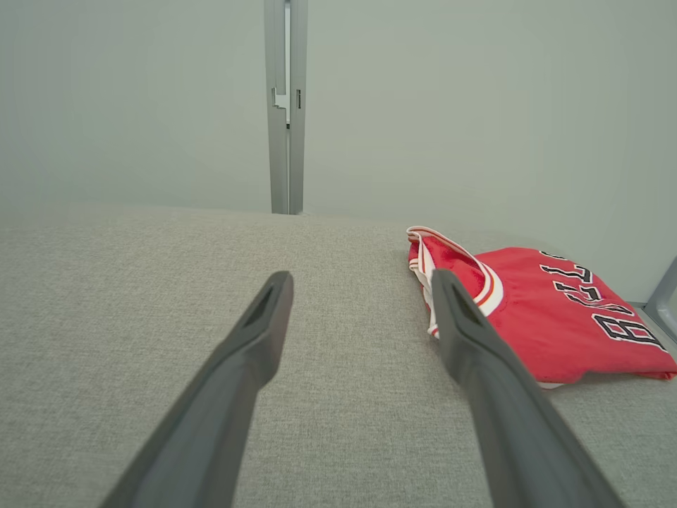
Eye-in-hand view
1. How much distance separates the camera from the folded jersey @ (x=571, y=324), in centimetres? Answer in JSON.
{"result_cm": 27.9}
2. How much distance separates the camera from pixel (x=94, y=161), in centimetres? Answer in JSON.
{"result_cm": 69.1}
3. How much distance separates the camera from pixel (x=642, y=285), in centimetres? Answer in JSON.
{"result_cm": 87.1}
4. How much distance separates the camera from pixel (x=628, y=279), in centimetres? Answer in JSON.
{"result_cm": 85.8}
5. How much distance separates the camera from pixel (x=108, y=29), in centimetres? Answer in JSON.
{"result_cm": 57.6}
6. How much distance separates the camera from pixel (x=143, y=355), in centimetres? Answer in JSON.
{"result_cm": 25.3}
